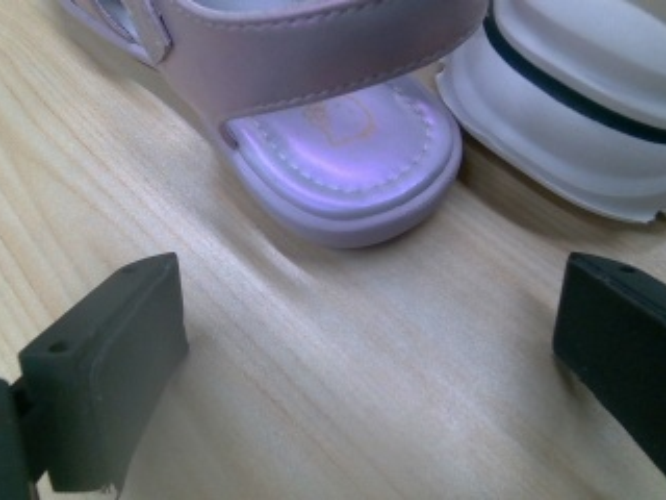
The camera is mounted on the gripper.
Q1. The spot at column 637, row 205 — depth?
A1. 10.5 centimetres

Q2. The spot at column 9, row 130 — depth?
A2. 13.2 centimetres

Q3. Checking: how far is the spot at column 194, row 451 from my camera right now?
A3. 9.1 centimetres

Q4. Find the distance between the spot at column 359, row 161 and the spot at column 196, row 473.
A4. 7.6 centimetres

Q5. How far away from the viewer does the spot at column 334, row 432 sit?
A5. 9.3 centimetres

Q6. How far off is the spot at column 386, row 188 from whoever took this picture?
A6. 10.4 centimetres

